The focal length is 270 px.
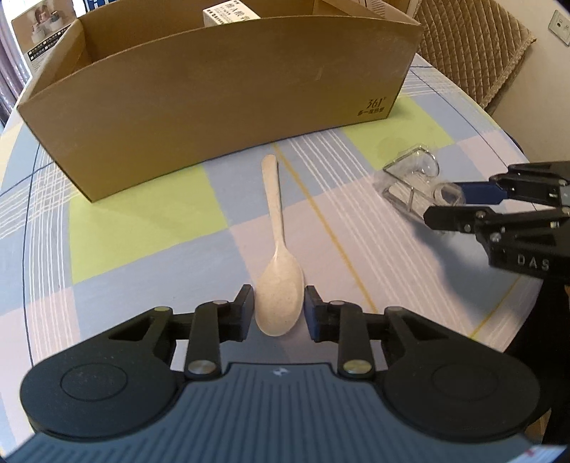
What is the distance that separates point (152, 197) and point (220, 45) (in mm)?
136

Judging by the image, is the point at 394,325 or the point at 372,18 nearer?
the point at 394,325

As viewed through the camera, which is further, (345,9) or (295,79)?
(345,9)

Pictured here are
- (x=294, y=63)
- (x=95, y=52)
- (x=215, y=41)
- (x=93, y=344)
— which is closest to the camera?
(x=93, y=344)

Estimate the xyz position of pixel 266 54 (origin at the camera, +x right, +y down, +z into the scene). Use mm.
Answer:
(-9, -116, 153)

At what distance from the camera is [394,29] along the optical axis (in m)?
0.160

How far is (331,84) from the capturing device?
0.200 meters

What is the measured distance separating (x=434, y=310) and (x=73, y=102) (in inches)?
11.65

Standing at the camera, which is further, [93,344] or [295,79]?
[295,79]

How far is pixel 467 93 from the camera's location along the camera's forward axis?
0.610m

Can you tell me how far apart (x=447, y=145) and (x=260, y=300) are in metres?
0.278

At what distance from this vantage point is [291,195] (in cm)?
21.7

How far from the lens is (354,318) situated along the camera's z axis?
0.088 meters

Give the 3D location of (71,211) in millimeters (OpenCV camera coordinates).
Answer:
(-201, -14, 198)

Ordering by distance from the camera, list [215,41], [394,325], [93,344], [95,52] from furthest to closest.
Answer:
[95,52] → [215,41] → [394,325] → [93,344]

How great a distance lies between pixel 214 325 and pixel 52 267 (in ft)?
0.661

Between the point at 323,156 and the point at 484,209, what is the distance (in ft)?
0.494

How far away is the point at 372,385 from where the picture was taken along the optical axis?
0.172ft

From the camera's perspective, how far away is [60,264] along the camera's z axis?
17.3cm

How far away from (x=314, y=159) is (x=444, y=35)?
32.75 inches

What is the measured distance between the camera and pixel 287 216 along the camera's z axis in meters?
0.208

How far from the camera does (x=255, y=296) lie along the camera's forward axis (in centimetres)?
16.0

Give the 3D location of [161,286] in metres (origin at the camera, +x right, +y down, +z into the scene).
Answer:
(-0.085, 0.043, 0.175)
